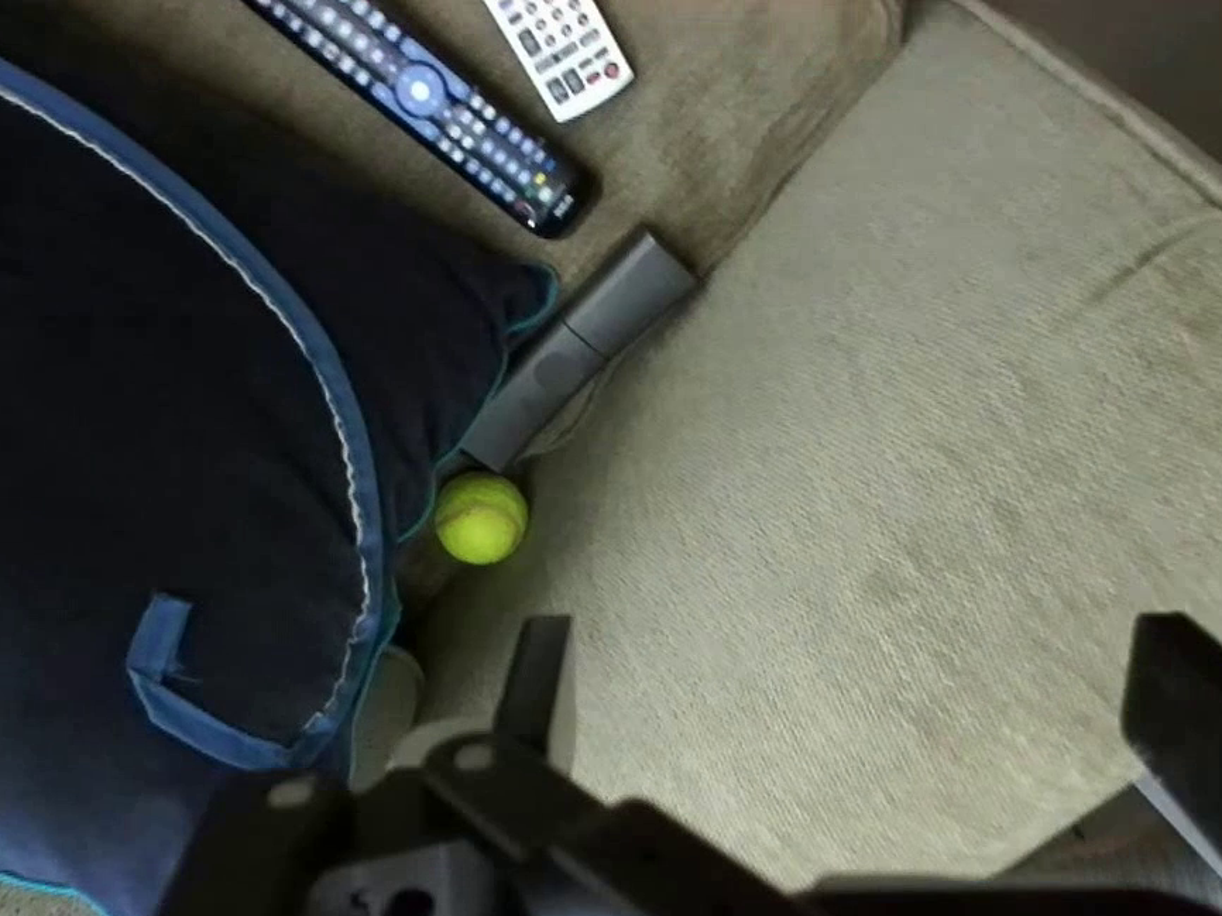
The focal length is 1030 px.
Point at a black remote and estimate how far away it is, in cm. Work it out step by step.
Position in the image: (519, 171)
Edges: (399, 126), (446, 66)
Apparent size = sqrt((446 - 399)^2 + (126 - 66)^2) = 76 px
Actual size: about 4.1 cm
Depth = focal length * actual size / apparent size = 1030 * 4.1 / 76 = 55.6 cm
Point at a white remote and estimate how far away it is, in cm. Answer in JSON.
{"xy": [563, 44], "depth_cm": 56.0}
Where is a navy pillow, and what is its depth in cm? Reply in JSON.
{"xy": [112, 404], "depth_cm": 43.6}
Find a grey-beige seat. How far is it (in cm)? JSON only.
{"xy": [1022, 411], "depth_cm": 45.2}
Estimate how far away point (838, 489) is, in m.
0.494
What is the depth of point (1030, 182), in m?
0.481
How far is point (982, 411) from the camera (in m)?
0.460
